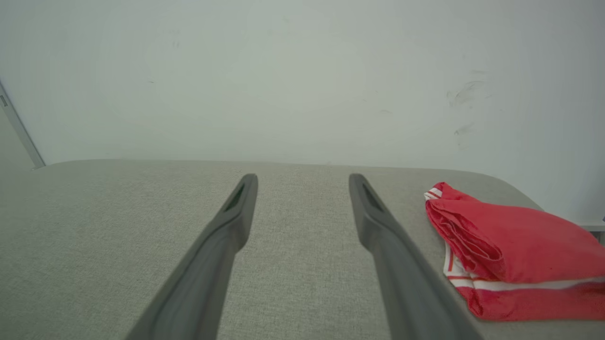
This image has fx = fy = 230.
3D dist the garment at (510, 250) to pixel (243, 86) (cm)	61.6
depth to the garment at (510, 250) (cm)	21.7
more distant: pixel (437, 61) or pixel (82, 38)	pixel (82, 38)
real distance pixel (296, 91) to pixel (340, 243) (cm)	44.3
